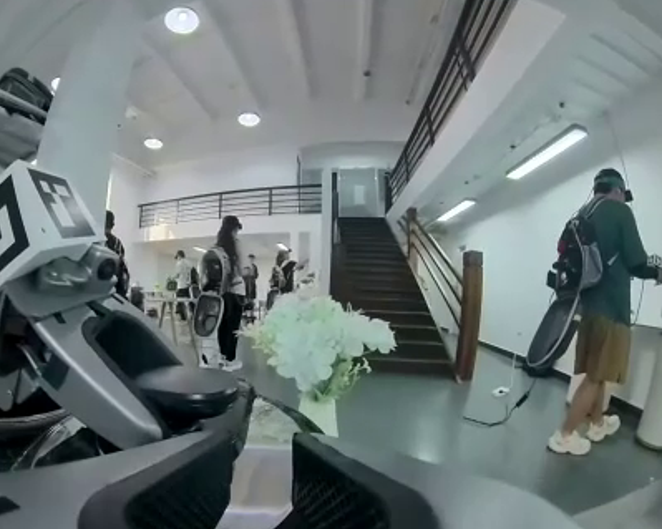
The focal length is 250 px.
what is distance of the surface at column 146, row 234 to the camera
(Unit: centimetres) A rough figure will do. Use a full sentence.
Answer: The camera sees the surface at column 146, row 234 at a depth of 618 cm.
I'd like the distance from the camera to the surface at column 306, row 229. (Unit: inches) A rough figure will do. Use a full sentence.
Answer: Relative to the camera, the surface at column 306, row 229 sits at a depth of 259 in.
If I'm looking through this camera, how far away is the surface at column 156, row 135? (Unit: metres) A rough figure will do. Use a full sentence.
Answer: The surface at column 156, row 135 is at a depth of 6.13 m.
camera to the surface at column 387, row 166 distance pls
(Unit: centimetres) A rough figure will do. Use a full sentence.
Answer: The surface at column 387, row 166 appears at a camera distance of 702 cm.
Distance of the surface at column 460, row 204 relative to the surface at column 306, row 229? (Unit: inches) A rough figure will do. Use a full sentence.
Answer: As the crow flies, the surface at column 306, row 229 to the surface at column 460, row 204 is 146 in.
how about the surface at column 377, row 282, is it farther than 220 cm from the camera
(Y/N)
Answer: Y
